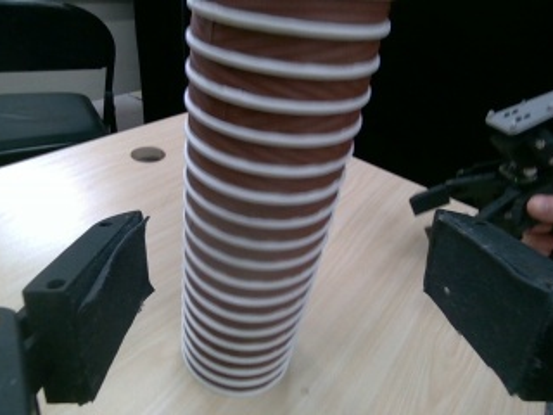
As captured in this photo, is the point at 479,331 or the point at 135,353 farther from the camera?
the point at 135,353

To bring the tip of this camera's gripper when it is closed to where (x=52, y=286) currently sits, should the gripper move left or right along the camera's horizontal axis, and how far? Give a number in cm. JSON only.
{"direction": "left", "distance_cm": 4.1}

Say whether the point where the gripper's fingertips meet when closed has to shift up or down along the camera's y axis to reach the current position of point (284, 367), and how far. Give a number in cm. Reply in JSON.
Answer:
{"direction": "down", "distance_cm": 11.3}

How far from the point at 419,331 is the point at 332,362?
9.6 centimetres

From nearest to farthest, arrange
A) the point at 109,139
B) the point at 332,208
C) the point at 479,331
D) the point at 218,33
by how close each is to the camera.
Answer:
the point at 479,331
the point at 218,33
the point at 332,208
the point at 109,139

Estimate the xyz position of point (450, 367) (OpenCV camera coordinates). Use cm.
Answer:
(14.6, 13.5, 32.6)

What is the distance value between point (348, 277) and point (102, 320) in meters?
0.35

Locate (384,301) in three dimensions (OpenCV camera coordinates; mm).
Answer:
(105, 93, 377)

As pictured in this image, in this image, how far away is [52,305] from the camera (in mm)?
61

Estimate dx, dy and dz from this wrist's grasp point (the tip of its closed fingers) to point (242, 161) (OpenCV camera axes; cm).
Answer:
(-1.7, -2.8, 5.0)

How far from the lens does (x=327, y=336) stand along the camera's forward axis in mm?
331

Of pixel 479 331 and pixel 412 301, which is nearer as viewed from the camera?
pixel 479 331

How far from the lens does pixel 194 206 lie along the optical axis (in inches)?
7.54

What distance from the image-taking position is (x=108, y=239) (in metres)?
0.08

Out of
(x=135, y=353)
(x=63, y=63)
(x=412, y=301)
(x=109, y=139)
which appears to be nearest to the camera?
(x=135, y=353)

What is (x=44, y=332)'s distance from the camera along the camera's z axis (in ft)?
0.20

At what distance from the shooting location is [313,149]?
0.542 ft

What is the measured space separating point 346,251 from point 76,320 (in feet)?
1.26

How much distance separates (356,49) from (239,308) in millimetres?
148

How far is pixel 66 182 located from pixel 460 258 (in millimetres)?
474

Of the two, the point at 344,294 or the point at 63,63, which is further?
the point at 63,63

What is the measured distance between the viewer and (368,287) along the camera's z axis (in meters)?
0.39

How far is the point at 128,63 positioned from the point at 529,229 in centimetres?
180.1

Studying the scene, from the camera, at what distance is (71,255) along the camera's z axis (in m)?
0.07

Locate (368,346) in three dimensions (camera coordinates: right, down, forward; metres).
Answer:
(0.079, 0.120, 0.330)

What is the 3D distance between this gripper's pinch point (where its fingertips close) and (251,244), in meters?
0.08

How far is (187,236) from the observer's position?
0.703 feet
